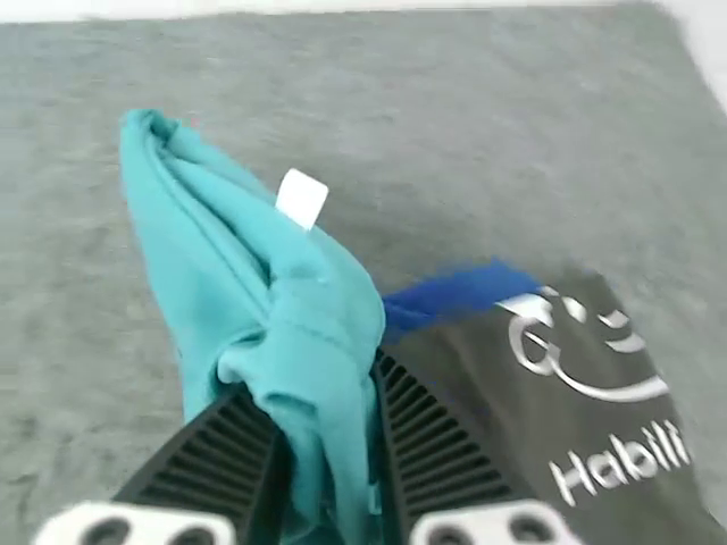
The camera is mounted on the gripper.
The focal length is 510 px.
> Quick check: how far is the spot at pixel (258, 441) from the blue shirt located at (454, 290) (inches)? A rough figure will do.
8 in
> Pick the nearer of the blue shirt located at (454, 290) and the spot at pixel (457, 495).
the spot at pixel (457, 495)
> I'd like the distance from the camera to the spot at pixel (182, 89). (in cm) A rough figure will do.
36 cm
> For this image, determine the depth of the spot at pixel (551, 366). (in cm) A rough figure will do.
25 cm
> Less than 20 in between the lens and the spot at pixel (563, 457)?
yes
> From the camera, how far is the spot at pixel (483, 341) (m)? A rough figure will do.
0.24 m
